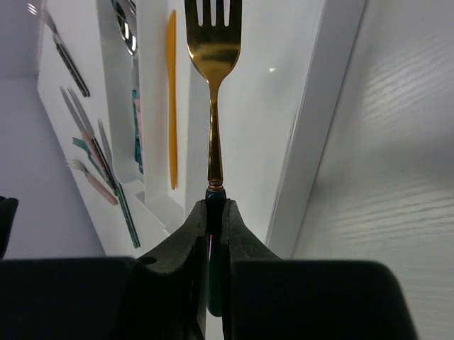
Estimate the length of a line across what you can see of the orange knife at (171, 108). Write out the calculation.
Physical size ≈ 18.3 cm
Edge pixels: (170, 15), (172, 188)
Size in pixels = √((172 − 170)² + (188 − 15)²) = 173 px
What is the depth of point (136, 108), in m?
0.32
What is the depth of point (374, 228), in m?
0.18
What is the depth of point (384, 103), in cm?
15.5
